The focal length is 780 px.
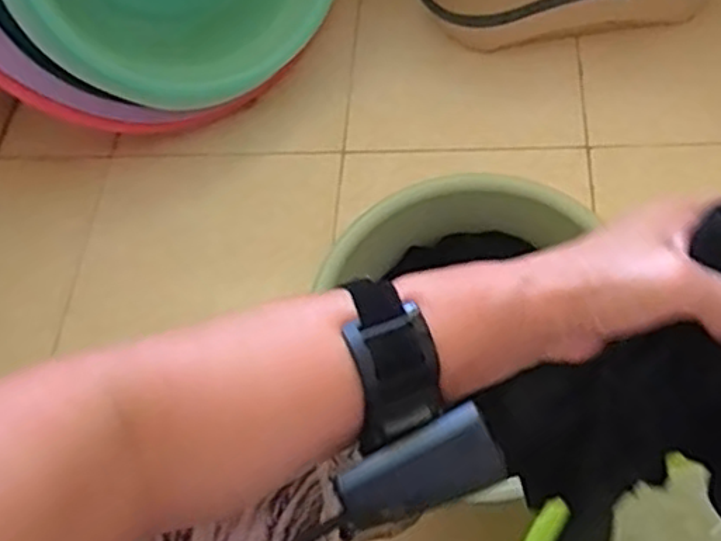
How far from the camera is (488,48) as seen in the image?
96.2 centimetres

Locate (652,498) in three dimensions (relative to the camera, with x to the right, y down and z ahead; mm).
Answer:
(246, 188, 661)

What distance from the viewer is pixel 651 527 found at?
659mm

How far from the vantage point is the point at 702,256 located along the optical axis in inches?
13.59

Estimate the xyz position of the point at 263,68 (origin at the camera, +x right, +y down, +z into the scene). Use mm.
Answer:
(-114, -244, 921)

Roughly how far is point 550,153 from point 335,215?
26.9 cm

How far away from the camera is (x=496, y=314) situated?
1.137 ft

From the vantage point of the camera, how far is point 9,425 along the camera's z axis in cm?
29.0

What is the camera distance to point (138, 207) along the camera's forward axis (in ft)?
3.212

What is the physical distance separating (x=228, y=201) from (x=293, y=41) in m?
0.209

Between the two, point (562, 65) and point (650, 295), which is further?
point (562, 65)

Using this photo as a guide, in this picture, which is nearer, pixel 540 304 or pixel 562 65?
pixel 540 304

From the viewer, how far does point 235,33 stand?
0.943 metres

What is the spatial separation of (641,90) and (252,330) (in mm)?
744

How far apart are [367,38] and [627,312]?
0.773m

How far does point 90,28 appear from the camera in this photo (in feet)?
2.932

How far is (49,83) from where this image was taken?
2.823 ft

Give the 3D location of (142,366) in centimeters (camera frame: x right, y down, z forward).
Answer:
(-8.6, 3.6, 32.6)

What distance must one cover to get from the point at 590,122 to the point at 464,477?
0.676 meters

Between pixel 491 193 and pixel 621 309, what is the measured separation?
437mm
